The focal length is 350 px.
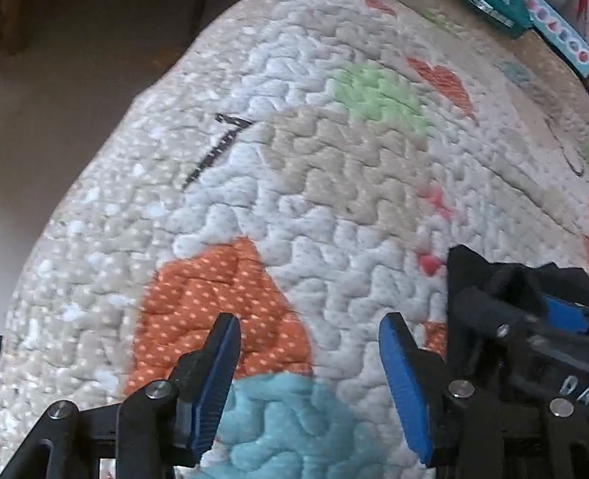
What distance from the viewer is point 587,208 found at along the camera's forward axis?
381mm

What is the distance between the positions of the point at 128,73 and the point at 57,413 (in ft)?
2.28

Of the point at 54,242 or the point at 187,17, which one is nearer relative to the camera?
the point at 54,242

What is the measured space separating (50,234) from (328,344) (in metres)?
0.17

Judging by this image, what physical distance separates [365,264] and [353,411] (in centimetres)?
8.0

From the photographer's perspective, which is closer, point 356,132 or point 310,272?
point 310,272

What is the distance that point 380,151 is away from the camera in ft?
0.76

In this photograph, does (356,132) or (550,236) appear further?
(550,236)

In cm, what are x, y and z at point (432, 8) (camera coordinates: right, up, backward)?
(20.1, 34.1, -40.6)

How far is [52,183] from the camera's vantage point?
452 mm

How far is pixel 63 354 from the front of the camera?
0.13m

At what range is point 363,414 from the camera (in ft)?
0.52

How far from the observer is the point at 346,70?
256 millimetres

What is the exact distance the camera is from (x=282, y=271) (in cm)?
17.2

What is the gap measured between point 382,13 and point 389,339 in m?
0.37

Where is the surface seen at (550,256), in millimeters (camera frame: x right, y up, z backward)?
(274, -21, -302)

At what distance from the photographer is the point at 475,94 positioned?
34.1 cm
